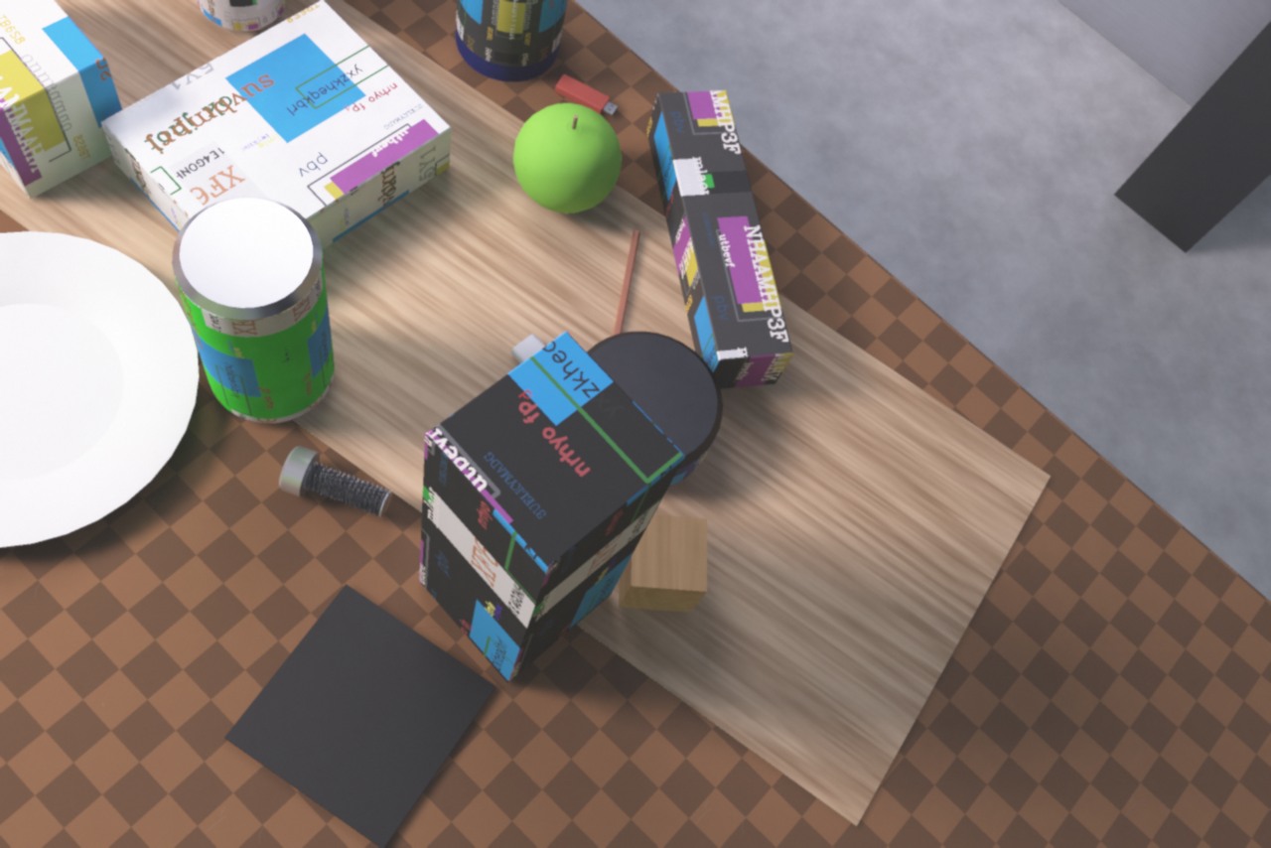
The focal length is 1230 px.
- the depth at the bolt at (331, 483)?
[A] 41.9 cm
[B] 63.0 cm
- B
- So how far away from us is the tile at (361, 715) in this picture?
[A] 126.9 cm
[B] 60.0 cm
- B
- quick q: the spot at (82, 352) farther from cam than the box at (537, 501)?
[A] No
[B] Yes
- B
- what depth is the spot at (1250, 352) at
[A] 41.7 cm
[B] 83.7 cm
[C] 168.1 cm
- C
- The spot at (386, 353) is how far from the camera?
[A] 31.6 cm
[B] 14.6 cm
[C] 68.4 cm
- C
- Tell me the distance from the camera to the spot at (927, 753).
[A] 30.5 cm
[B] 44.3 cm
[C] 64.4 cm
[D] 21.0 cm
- C
